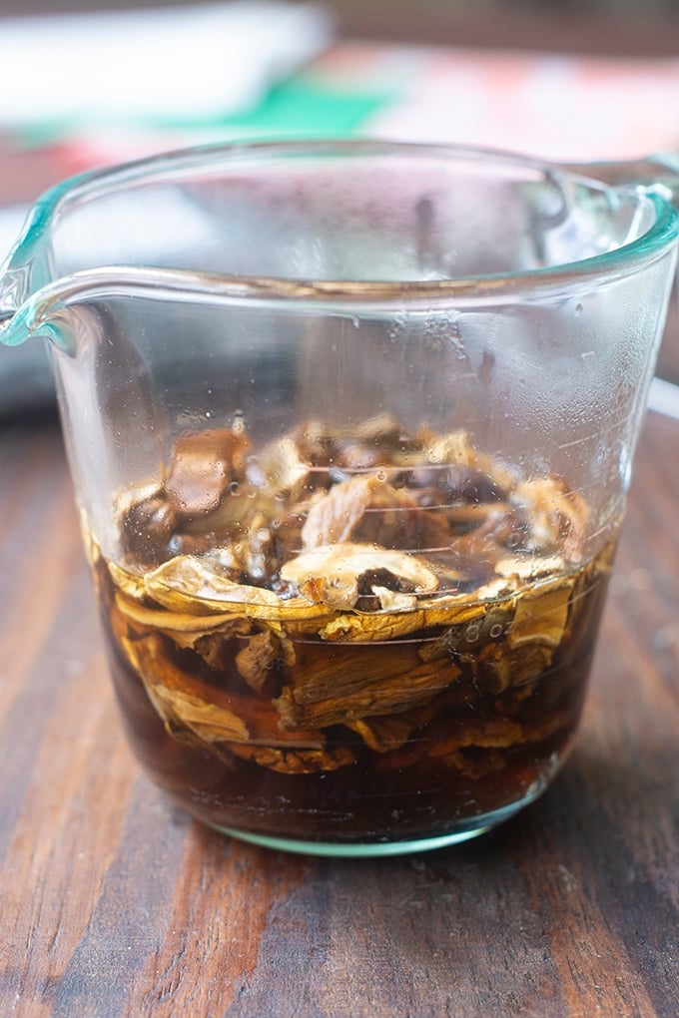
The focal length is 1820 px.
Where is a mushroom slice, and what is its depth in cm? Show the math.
Pixel: (356, 573)
Endpoints: (281, 573), (435, 575)
Size in the image = sqrt((435 - 281)**2 + (575 - 573)**2) = 154 px
Physical size ~ 2.4 cm
Distance from the camera = focal length * physical size / size in the image = 1820 * 2.4 / 154 = 28.4 cm
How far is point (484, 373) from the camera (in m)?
0.277
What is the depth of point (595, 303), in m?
0.277
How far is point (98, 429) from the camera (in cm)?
29.0
